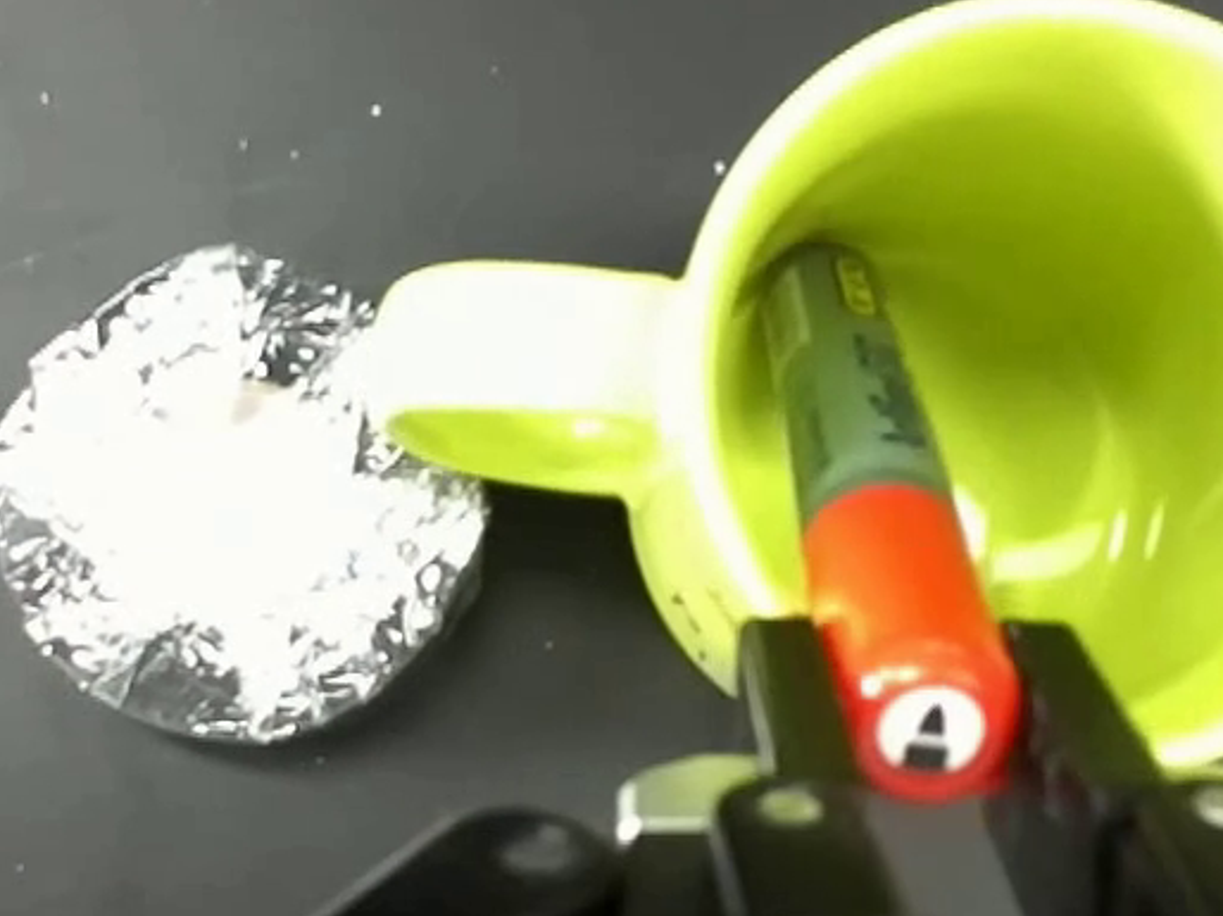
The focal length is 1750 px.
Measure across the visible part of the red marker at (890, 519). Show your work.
Actual span ≈ 1.7 cm
Edges: (804, 549), (955, 498)
Apparent span = √((955 − 804)² + (549 − 498)²) = 159 px
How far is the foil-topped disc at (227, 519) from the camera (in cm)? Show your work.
Actual span ≈ 7.1 cm
Edges: (100, 305), (346, 718)
Apparent span = √((346 − 100)² + (718 − 305)²) = 481 px
Distance from the camera = focal length × actual span / apparent span = 1750 × 7.1 / 481 = 25.8 cm
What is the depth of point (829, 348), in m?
0.205
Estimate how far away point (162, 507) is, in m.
0.255
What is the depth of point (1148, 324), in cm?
23.6
